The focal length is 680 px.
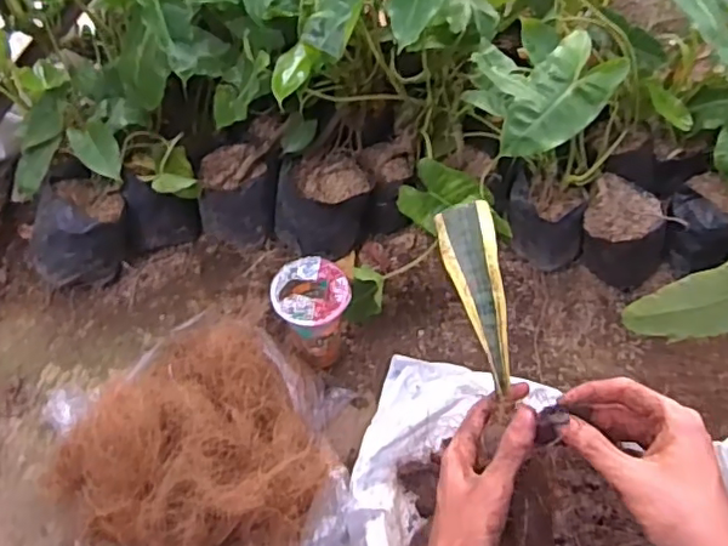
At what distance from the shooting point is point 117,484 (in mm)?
689

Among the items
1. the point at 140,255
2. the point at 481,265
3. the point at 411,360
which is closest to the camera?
the point at 481,265

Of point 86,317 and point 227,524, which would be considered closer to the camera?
point 227,524

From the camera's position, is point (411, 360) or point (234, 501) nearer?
point (234, 501)

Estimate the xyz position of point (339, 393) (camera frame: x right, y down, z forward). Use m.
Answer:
(-0.032, 0.156, 0.877)

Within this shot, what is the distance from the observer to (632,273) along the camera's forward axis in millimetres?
937

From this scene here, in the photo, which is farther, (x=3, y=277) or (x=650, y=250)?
(x=3, y=277)

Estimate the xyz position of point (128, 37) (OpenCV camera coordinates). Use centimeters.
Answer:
(-29.7, -29.7, 85.4)

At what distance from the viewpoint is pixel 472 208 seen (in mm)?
566

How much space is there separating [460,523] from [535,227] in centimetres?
55.0

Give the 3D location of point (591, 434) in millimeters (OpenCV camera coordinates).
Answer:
(147, 104, 437)

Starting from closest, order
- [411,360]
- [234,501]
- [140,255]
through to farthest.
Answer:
1. [234,501]
2. [411,360]
3. [140,255]

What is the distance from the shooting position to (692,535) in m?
0.38

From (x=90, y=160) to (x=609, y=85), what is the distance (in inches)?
24.43

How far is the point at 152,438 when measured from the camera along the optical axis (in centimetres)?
69.6

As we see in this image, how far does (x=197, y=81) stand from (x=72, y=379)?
460 mm

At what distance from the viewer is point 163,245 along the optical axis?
101.6 cm

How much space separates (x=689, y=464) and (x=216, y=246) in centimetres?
77.6

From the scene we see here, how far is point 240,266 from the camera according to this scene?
101.2 cm

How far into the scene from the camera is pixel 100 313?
0.98 m

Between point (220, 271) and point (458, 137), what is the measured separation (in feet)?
1.30

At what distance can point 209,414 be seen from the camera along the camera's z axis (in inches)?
27.78

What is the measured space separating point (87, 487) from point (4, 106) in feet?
2.11
